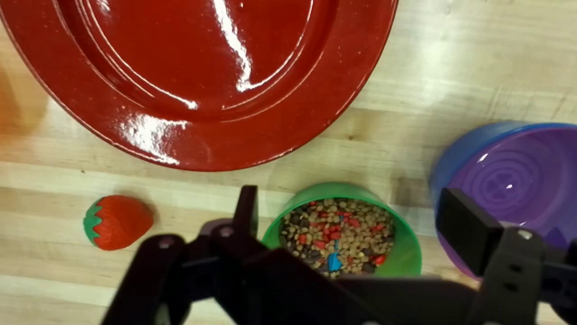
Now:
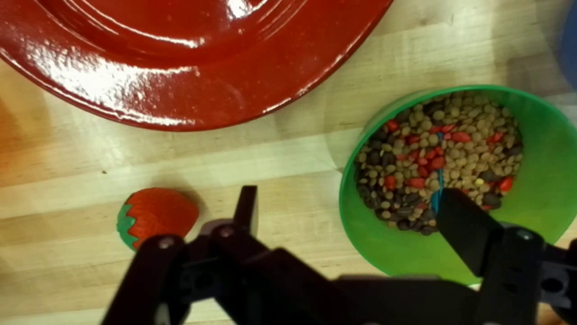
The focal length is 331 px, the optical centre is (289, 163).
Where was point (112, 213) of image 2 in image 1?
[78, 205]
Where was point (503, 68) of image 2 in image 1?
[395, 182]
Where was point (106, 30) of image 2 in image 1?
[122, 73]
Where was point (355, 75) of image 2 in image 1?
[297, 157]
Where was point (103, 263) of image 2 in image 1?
[55, 242]
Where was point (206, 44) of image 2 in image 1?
[197, 108]
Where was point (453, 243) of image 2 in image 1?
on the gripper
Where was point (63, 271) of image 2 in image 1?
[16, 240]
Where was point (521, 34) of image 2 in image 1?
[410, 164]
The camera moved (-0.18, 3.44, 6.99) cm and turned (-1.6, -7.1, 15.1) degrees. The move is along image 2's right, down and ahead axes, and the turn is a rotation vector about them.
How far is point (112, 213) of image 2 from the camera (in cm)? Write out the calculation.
Same point in image 1: (78, 205)
Lens distortion: small
With the camera's turn undone = (78, 205) rotated by (1.6, 7.1, -15.1) degrees = (148, 238)
Shift in x = 148 − 112 = 36 px
Pixels from centre = 148 − 289 = -141 px
Depth = (focal length × move right − pixels from centre × move ahead) / shift = (331 × (-0.18) − (-141) × 6.99) / 36 = (-59.58 − (-985.59)) / 36 = 926.01 / 36 = 25.7 cm
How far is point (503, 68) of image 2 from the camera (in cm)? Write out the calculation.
Same point in image 1: (395, 182)
Lens distortion: small
With the camera's turn undone = (395, 182) rotated by (1.6, 7.1, -15.1) degrees = (442, 138)
Shift in y = 138 − 68 = 70 px
Pixels from centre = 138 − 163 = -25 px
Depth = (focal length × move down − pixels from centre × move ahead) / shift = (331 × 3.44 − (-25) × 6.99) / 70 = (1138.64 − (-174.75)) / 70 = 1313.39 / 70 = 18.8 cm
